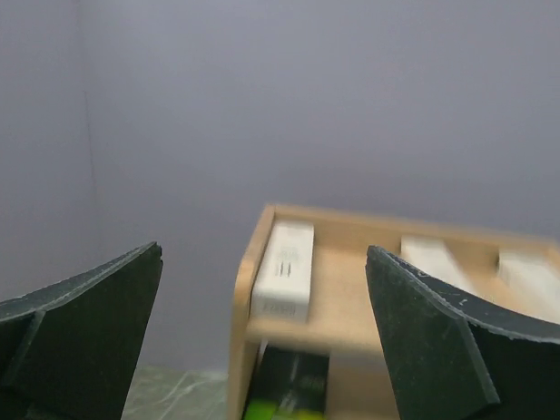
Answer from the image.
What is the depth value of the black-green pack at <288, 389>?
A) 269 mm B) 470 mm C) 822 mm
B) 470 mm

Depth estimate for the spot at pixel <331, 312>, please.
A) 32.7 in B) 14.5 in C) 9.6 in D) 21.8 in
B) 14.5 in

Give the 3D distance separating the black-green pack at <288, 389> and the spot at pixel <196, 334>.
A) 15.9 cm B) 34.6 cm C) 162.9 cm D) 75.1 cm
B) 34.6 cm

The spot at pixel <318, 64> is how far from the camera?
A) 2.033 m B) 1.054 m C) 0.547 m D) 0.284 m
C) 0.547 m

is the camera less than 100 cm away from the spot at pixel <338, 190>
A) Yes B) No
A) Yes

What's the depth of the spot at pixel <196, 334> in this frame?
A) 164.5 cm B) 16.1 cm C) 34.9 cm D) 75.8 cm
D) 75.8 cm

